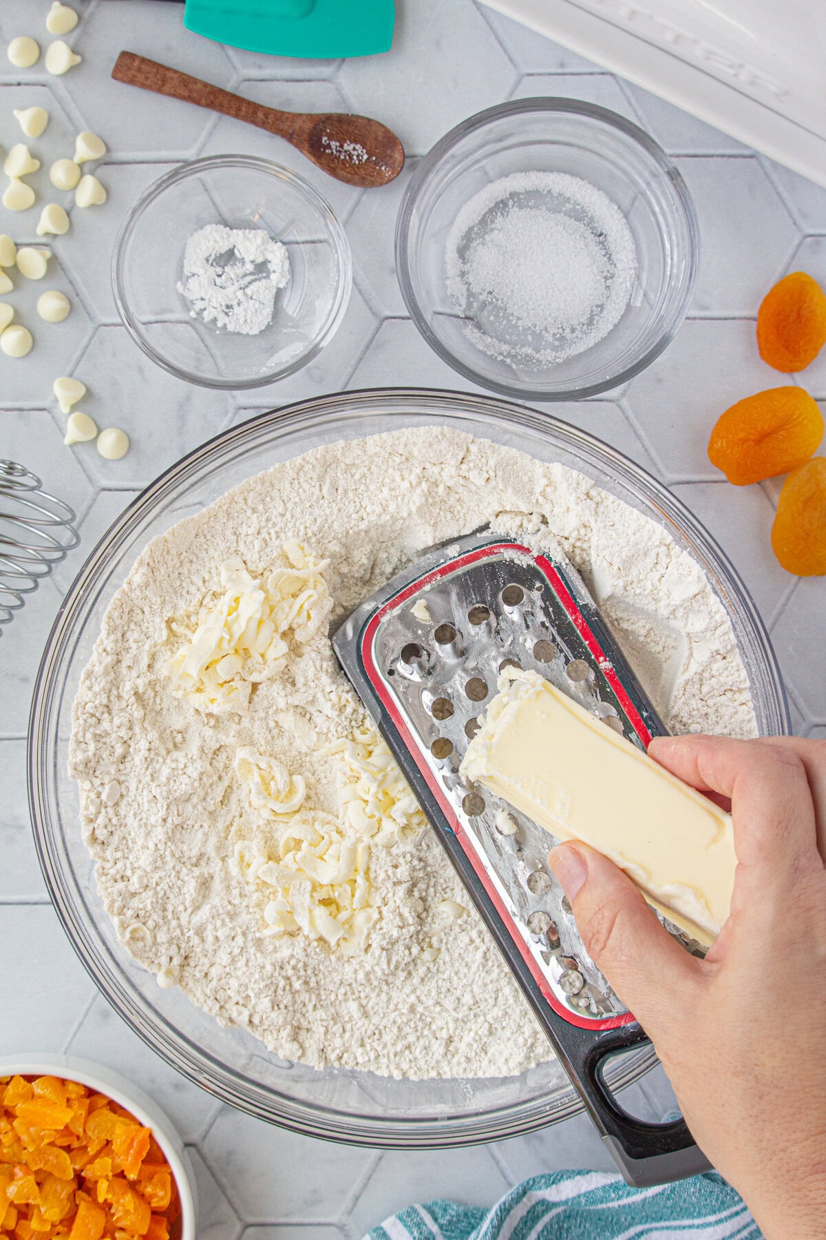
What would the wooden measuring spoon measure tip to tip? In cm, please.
roughly 10.8 cm

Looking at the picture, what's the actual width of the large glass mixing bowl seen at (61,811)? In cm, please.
roughly 25.0 cm

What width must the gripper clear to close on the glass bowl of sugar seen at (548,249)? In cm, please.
roughly 11.1 cm

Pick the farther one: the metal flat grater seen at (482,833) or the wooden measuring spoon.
the wooden measuring spoon

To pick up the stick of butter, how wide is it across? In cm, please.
roughly 3.0 cm

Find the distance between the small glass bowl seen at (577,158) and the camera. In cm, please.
roughly 41.2 cm

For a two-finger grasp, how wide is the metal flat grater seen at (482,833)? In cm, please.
roughly 7.8 cm

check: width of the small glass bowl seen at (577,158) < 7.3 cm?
nope

